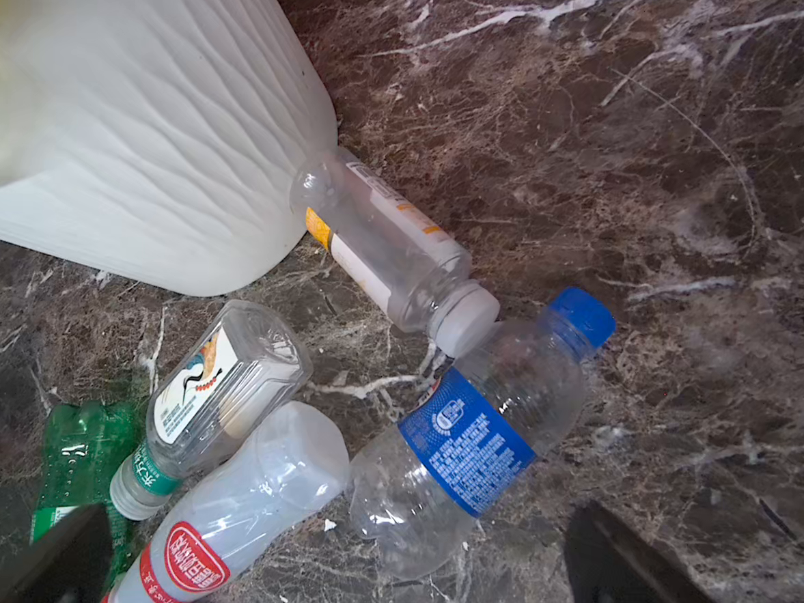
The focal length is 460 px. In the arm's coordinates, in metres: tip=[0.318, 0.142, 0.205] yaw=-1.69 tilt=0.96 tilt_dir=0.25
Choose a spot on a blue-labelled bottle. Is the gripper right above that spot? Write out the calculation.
Blue-labelled bottle: pixel (433, 470)
Where the gripper would land: (471, 501)
Error right in the image ≈ -0.015 m
Error up in the image ≈ 0.012 m
Image right, in the arm's axes = (cos(yaw), sin(yaw)) = (cos(-1.69), sin(-1.69)) = (-0.119, -0.993)
Image up, in the arm's axes = (-sin(yaw), cos(yaw)) = (0.993, -0.119)
Move = error right × image right + error up × image up = -0.015 × (-0.119, -0.993) + 0.012 × (0.993, -0.119) = (0.014, 0.013) m
Target = tip + move = (0.318, 0.142) + (0.014, 0.013) = (0.332, 0.155) m
Length of the move = √(0.014² + 0.013²) = 0.019 m
Lined up (within 0.02 m)? 0.019 < 0.02, so yes
